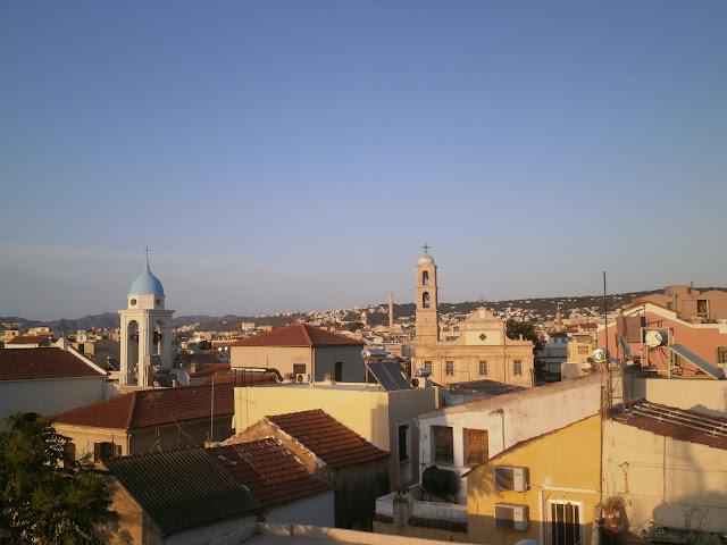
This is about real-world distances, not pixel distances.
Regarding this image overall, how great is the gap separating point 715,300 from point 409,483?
2725 cm

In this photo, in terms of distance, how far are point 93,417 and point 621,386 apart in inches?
667

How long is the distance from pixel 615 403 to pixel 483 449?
313cm

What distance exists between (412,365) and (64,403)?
34058 mm

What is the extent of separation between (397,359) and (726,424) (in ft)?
40.7

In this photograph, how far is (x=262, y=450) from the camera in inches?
619

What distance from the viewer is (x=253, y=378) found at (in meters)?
28.3

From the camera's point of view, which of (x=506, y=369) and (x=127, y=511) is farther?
(x=506, y=369)

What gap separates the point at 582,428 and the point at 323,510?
6722 millimetres

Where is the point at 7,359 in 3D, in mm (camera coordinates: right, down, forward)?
(-15458, 3772, 29250)

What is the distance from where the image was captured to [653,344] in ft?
45.4

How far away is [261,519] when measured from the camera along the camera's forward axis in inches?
531

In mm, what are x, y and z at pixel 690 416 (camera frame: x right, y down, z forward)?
(5630, 2477, 11617)

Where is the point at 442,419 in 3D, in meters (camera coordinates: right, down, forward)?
(1.80, 3.36, 15.39)

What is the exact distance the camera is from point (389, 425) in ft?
56.3

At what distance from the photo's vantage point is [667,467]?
32.3 feet

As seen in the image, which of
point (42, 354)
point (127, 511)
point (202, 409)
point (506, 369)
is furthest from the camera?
point (506, 369)

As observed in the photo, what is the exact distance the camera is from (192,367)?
5175 cm

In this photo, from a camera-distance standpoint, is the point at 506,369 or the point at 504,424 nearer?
the point at 504,424

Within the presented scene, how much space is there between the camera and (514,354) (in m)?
55.1

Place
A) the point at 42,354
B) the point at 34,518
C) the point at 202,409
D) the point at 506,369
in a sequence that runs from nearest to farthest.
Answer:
the point at 34,518
the point at 202,409
the point at 42,354
the point at 506,369

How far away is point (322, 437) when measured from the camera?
1667 centimetres

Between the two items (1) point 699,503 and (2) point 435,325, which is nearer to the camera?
(1) point 699,503
